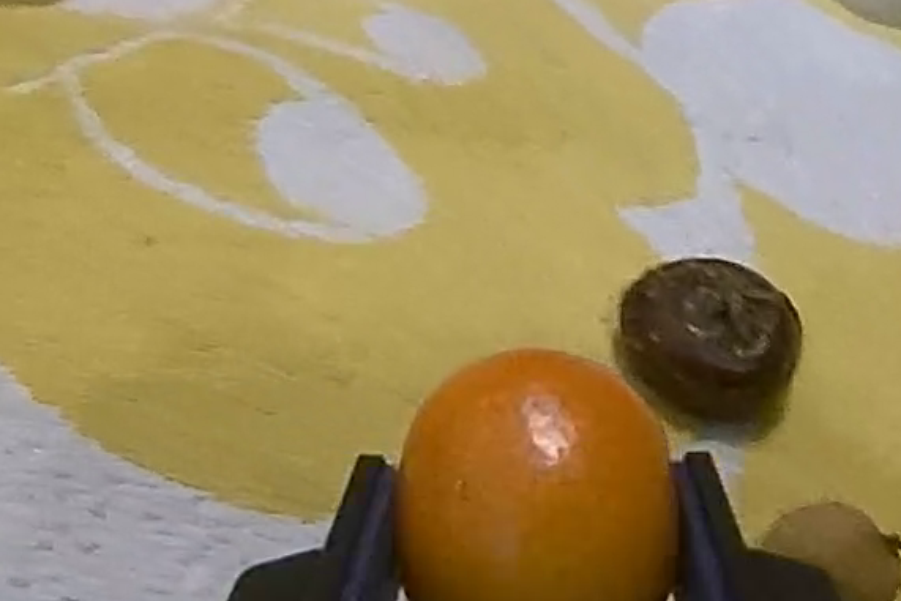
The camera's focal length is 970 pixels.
Prompt: For a vector drawn from the orange round fruit at column 529, row 477 to the dark round fruit at column 704, row 335 in image coordinates, does its horizontal component point right or left?
Response: right

Prompt: If the dark round fruit at column 704, row 335 were slid straight toward the orange round fruit at column 529, row 477, would it move right or left across the image?
Response: left

